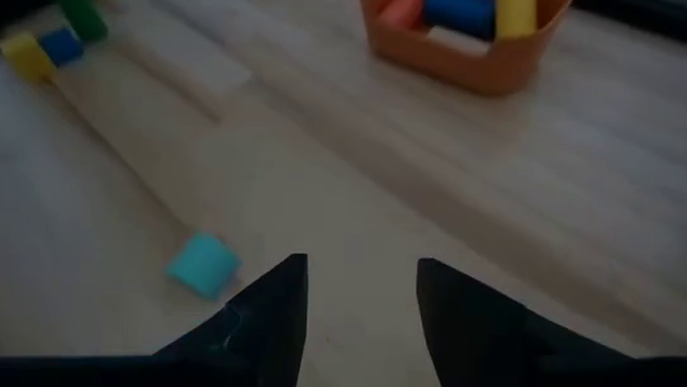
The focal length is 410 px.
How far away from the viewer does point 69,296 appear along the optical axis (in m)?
0.252

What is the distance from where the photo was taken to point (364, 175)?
0.292 m

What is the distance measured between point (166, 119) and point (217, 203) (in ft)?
0.354

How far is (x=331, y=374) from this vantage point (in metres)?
0.215

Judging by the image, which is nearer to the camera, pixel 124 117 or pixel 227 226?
pixel 227 226

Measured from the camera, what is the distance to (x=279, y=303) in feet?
0.247

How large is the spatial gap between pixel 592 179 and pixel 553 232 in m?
0.053

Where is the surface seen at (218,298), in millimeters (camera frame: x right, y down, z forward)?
(-76, 63, 245)

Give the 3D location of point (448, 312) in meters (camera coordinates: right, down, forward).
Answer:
(0.021, 0.024, 0.084)

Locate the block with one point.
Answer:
(200, 264)

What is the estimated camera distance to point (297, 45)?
39.1 cm

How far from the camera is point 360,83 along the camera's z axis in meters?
0.351

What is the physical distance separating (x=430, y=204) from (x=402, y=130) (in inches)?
2.78

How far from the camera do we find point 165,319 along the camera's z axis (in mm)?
240

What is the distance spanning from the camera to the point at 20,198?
305 mm

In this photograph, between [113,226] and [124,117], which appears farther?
[124,117]

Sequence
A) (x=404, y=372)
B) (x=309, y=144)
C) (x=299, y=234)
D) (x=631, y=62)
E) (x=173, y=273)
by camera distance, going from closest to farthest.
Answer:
(x=404, y=372) < (x=173, y=273) < (x=299, y=234) < (x=309, y=144) < (x=631, y=62)

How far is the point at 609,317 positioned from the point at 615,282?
0.074ft
